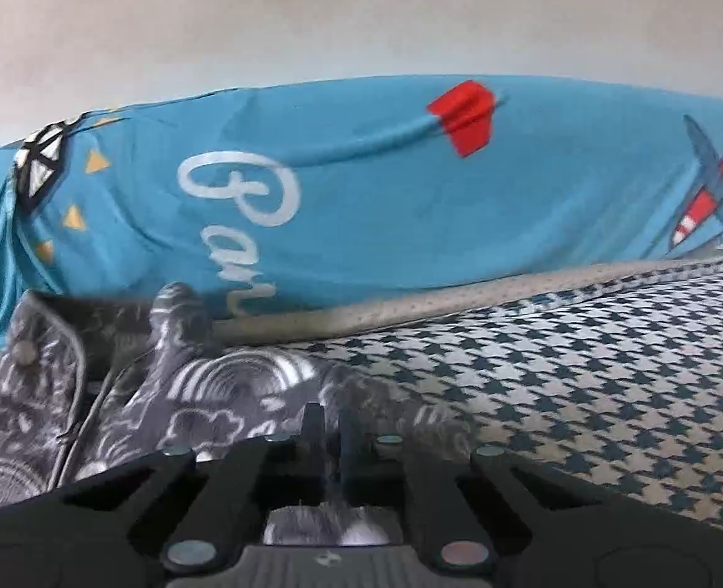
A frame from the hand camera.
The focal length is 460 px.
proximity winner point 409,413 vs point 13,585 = point 13,585
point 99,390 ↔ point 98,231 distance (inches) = 4.7
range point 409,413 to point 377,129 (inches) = 7.9
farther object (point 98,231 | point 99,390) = point 98,231
